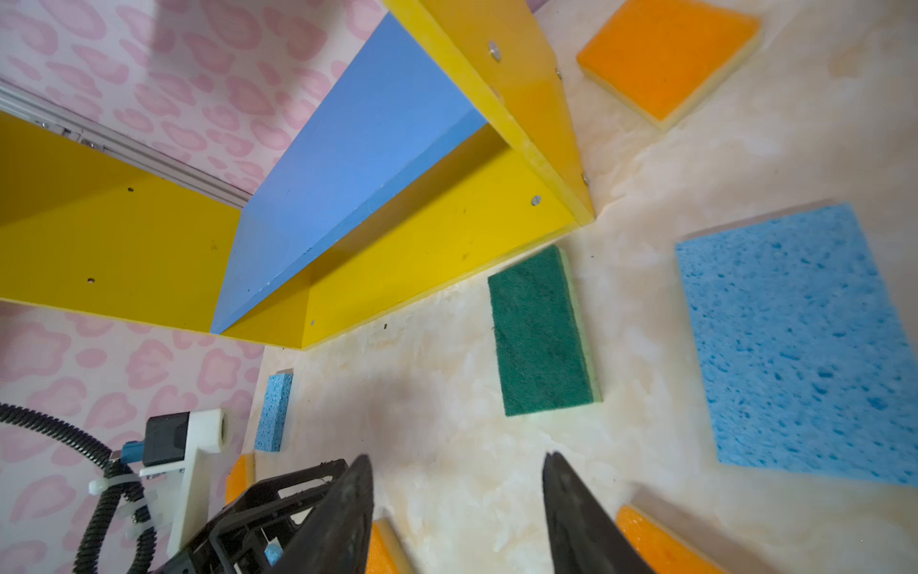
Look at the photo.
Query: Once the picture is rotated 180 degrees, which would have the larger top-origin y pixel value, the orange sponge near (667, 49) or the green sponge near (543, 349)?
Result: The orange sponge.
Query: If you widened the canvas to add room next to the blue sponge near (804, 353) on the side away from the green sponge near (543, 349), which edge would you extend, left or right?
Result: Right.
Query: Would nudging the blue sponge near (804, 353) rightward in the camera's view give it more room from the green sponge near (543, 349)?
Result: Yes.
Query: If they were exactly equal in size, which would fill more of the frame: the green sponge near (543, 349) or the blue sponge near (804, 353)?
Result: The blue sponge.
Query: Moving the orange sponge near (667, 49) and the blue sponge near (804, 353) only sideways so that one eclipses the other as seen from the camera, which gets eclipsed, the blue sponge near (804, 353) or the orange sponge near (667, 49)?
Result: The orange sponge.
